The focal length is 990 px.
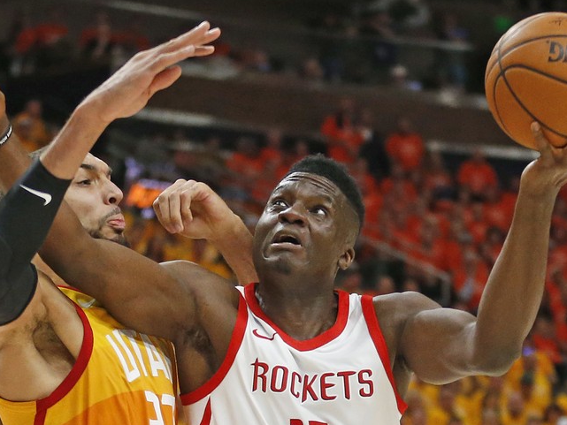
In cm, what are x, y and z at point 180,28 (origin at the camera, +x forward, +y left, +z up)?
(1552, 160, 288)

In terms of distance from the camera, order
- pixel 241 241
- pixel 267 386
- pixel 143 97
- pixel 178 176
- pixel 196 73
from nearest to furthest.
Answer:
pixel 143 97, pixel 267 386, pixel 241 241, pixel 178 176, pixel 196 73

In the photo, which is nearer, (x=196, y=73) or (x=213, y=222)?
(x=213, y=222)

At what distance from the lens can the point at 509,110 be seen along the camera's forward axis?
318cm

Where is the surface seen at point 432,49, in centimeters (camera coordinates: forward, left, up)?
(1614, -242, 265)

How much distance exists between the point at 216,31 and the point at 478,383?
791 cm

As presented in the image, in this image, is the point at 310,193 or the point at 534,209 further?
the point at 310,193

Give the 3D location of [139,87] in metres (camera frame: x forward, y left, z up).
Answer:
(2.68, 0.39, 0.34)

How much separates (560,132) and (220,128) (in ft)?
40.1

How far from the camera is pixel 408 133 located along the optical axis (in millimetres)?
15324

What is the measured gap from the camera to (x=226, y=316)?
3.42m

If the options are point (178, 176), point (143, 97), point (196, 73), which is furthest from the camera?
point (196, 73)

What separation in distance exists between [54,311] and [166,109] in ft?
39.2

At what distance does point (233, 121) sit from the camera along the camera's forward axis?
603 inches

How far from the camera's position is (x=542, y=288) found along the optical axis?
10.2 feet

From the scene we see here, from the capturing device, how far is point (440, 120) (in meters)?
16.8

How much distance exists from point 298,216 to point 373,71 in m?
12.8

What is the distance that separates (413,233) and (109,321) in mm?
10276

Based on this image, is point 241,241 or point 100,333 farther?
point 241,241

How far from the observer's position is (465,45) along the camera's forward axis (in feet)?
56.2

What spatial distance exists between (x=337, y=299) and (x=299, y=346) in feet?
1.13

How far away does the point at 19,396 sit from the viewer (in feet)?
9.69

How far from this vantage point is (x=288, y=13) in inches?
708
